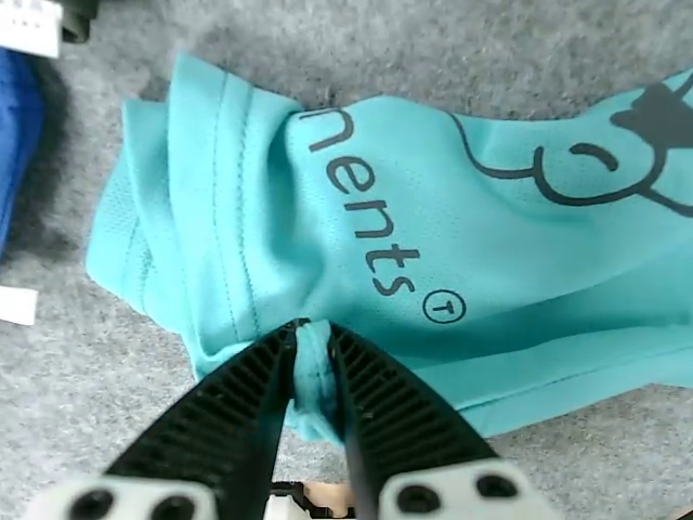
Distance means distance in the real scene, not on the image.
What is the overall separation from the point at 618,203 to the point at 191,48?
0.123 meters

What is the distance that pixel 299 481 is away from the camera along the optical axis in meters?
0.227

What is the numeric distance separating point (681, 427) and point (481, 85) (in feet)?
0.581

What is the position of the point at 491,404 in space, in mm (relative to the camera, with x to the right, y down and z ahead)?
(45, 44, 141)

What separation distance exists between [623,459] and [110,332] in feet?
0.735

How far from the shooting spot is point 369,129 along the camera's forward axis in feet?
0.408

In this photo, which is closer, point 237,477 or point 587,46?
point 237,477

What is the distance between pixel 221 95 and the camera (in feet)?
0.388

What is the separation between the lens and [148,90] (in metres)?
0.140

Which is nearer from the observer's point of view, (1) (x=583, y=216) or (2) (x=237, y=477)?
(2) (x=237, y=477)

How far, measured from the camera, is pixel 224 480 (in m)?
0.076

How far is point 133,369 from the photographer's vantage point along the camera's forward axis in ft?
0.641

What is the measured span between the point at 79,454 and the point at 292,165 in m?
0.181

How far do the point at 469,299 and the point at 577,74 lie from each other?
6.9 centimetres

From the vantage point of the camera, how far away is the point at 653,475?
22.5cm

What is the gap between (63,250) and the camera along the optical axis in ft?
0.550

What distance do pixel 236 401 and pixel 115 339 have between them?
0.367 ft

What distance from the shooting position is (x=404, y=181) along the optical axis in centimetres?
12.8

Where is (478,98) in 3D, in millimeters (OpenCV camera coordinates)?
(41, -44, 139)

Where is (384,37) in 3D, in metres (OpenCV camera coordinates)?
(0.014, -0.057, 0.132)
